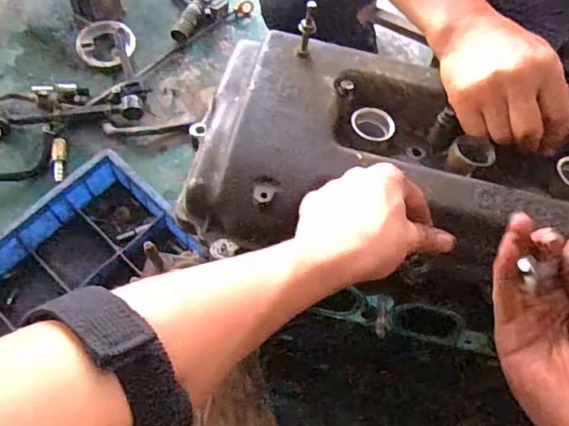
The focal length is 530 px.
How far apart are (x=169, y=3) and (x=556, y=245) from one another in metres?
1.155

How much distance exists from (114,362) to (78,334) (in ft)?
0.052

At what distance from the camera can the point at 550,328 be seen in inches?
12.81

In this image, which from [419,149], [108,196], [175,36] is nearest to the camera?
[419,149]

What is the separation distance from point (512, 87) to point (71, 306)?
1.136 feet

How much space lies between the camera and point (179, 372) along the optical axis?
195 millimetres

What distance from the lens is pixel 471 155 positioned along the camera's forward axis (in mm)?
459

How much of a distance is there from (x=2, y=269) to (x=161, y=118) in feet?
1.386

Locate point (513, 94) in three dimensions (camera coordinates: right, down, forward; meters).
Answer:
(0.172, -0.089, 0.396)

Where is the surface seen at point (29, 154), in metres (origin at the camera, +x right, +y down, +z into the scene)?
(-0.504, -0.115, 1.042)

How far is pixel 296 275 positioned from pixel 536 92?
0.850 ft

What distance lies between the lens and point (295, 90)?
1.405 feet

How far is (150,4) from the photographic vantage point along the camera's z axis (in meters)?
1.230

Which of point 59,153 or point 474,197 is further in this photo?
point 59,153

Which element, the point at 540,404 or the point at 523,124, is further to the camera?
the point at 523,124

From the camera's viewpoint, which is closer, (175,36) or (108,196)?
(108,196)

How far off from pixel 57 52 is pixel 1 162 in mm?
288

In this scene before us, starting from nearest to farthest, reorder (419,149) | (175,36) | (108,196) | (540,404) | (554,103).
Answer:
(540,404) < (554,103) < (419,149) < (108,196) < (175,36)

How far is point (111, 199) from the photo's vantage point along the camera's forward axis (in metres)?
1.024

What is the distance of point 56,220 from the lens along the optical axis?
947 mm

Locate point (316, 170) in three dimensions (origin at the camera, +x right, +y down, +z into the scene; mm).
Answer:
(25, -33, 410)

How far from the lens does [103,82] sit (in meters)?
1.137

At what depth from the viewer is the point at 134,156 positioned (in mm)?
1088
